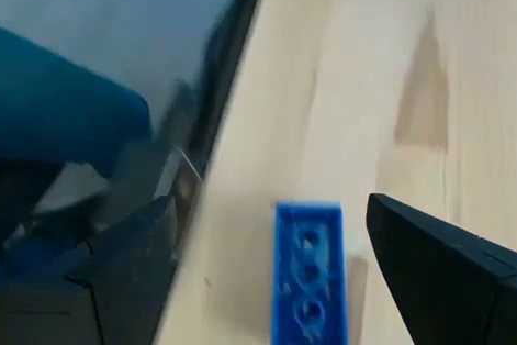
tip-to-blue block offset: right 2.0 centimeters, down 5.2 centimeters and forward 3.3 centimeters
